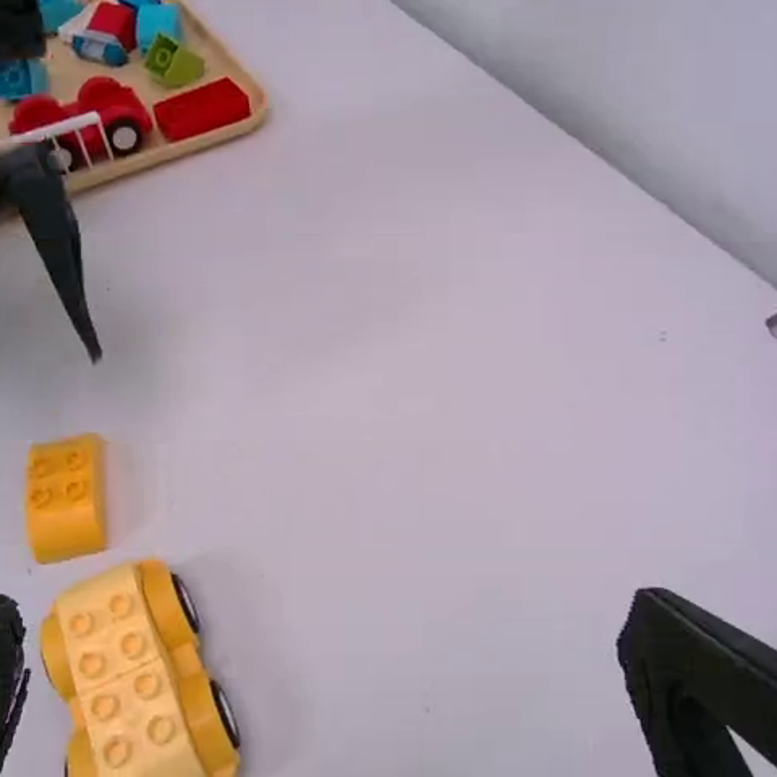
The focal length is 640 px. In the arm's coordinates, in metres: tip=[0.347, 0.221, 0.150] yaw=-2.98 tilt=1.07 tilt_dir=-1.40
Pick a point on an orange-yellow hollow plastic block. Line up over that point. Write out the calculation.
Orange-yellow hollow plastic block: pixel (67, 526)
Where the gripper would land: (341, 764)
Error right in the image ≈ -0.123 m
Error up in the image ≈ 0.093 m
Image right, in the arm's axes = (cos(yaw), sin(yaw)) = (cos(-2.98), sin(-2.98)) = (-0.987, -0.161)
Image up, in the arm's axes = (-sin(yaw), cos(yaw)) = (0.161, -0.987)
Move = error right × image right + error up × image up = -0.123 × (-0.987, -0.161) + 0.093 × (0.161, -0.987) = (0.136, -0.072) m
New position = tip + move = (0.347, 0.221) + (0.136, -0.072) = (0.483, 0.149) m
Length of the move = √(0.136² + (-0.072)²) = 0.154 m
Lined up before the move (within 0.02 m)? 0.154 ≥ 0.02, so no
